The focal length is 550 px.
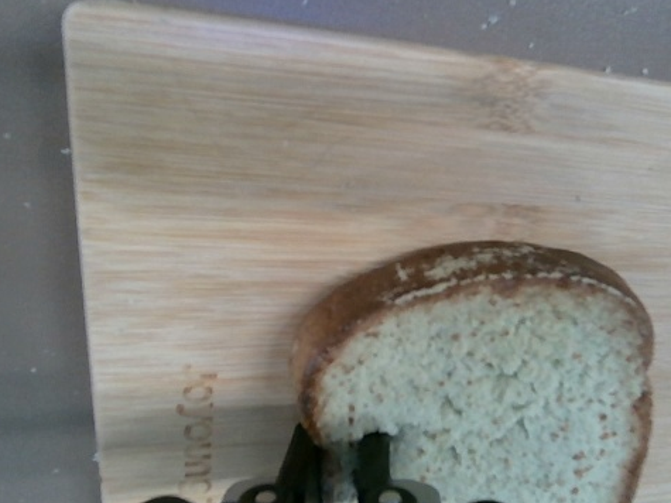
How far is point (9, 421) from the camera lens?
0.16m

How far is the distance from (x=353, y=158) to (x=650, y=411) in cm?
11.7

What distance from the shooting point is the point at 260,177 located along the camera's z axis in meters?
0.13

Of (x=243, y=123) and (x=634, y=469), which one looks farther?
(x=634, y=469)

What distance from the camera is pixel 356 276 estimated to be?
14.5cm

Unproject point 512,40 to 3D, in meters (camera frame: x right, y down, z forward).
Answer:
(0.046, -0.055, 0.140)

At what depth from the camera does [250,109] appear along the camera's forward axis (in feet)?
0.41

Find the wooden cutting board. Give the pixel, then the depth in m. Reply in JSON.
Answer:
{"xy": [280, 158], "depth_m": 0.130}

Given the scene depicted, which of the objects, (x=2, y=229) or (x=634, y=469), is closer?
(x=2, y=229)

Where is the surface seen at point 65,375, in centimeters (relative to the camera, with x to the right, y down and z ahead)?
(-7.5, 3.5, 15.8)

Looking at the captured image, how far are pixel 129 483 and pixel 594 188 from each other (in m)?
0.16

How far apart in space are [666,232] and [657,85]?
4.5 cm

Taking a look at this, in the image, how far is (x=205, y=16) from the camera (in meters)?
0.12

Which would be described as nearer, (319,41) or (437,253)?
(319,41)

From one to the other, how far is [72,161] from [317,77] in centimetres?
6.2

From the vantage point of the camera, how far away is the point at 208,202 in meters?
0.13

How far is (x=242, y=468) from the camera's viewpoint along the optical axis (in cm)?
16.5

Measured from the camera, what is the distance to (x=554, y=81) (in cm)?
13.3
